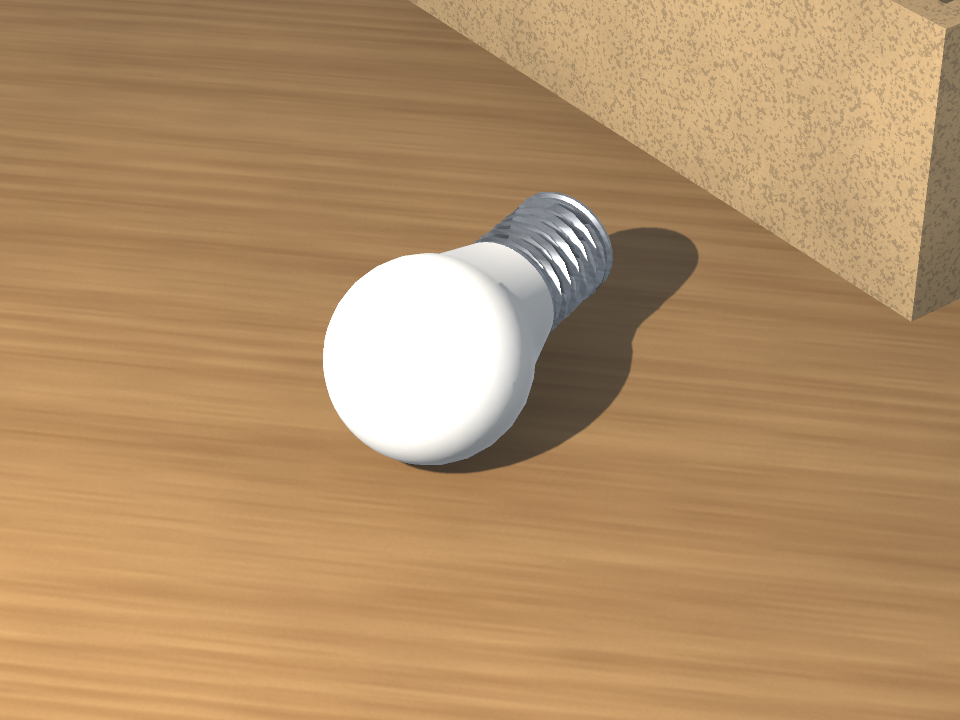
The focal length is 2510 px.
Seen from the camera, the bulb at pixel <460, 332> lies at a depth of 502 millimetres.
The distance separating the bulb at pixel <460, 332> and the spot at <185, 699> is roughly 92 millimetres.
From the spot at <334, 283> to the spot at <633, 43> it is 100 millimetres.
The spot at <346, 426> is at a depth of 540 millimetres.
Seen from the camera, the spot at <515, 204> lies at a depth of 613 millimetres.
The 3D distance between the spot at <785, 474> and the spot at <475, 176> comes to 136 millimetres.
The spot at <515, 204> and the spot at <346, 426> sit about 97 millimetres from each other.
